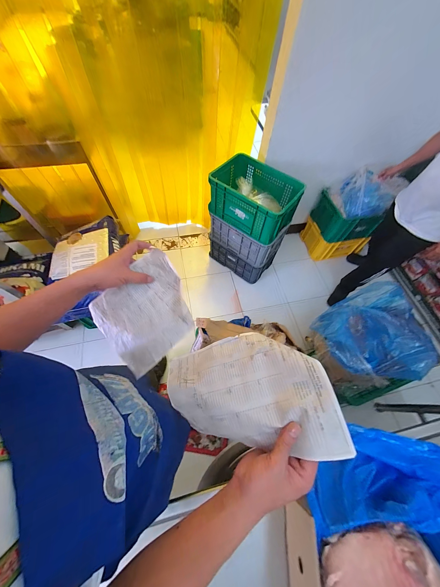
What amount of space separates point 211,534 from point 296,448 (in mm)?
162

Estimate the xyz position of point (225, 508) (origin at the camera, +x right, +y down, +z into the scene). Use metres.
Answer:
(0.009, 0.308, 0.301)

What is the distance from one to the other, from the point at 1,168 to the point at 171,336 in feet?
4.668

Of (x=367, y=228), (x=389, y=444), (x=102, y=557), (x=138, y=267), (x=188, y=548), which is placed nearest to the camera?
(x=102, y=557)

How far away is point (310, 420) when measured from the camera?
31.2 centimetres

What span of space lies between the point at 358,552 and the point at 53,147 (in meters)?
1.828

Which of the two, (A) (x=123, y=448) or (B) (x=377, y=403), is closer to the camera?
(A) (x=123, y=448)

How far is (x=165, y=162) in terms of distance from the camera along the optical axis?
1.604m

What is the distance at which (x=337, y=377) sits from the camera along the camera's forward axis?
1111mm

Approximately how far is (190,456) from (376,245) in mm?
1963

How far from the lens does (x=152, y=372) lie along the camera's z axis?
480 millimetres

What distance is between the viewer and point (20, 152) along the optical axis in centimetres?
106.8

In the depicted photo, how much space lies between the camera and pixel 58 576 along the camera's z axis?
0.171 metres

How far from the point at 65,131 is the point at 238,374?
1.492 metres

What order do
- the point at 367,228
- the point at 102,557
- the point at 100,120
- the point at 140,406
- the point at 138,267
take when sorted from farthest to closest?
the point at 367,228 > the point at 100,120 > the point at 138,267 > the point at 140,406 > the point at 102,557

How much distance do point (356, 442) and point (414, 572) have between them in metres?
0.212

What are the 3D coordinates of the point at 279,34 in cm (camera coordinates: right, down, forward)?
(28.8, -125.3, 101.4)

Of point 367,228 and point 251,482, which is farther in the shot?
point 367,228

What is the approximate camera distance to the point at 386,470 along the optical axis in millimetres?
522

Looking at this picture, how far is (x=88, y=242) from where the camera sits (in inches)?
47.15

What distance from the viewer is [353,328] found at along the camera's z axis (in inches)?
45.27

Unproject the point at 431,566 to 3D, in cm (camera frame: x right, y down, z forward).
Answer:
(41.9, 54.2, 41.6)
